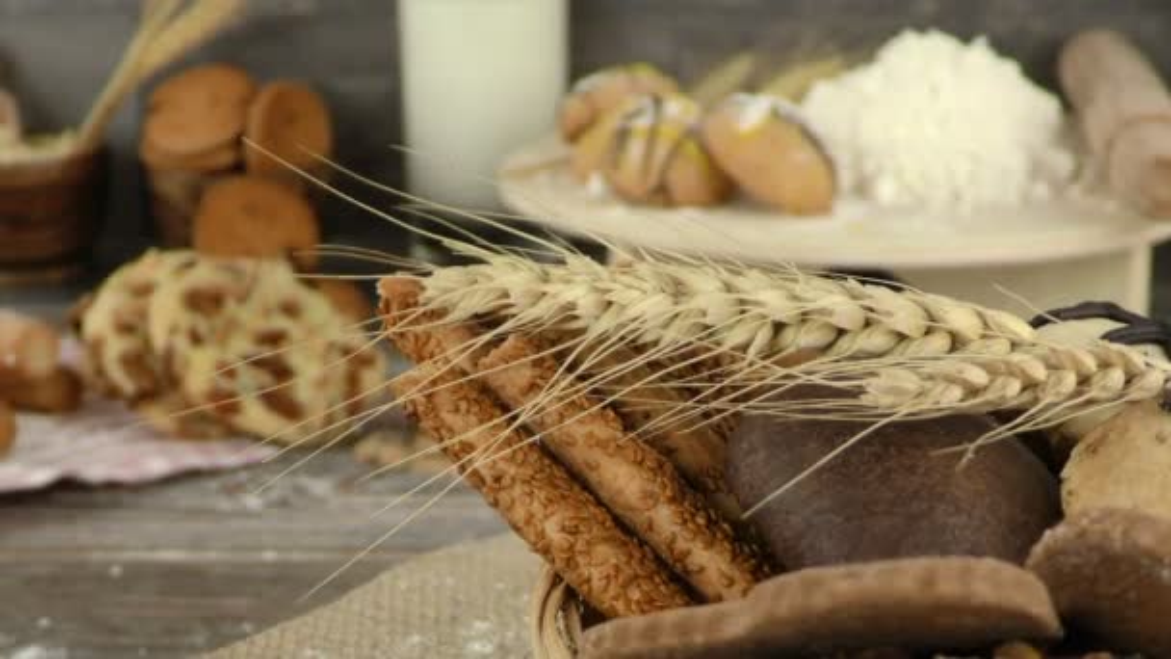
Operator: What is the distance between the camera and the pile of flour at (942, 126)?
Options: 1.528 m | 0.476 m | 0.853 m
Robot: 0.853 m
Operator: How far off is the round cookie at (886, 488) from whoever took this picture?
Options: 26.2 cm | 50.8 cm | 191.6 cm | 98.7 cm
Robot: 50.8 cm
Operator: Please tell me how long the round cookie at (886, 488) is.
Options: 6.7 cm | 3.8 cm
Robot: 6.7 cm
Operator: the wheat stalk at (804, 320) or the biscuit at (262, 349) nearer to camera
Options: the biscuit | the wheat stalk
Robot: the wheat stalk
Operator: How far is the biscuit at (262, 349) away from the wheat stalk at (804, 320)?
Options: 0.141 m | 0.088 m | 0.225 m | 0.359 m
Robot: 0.359 m
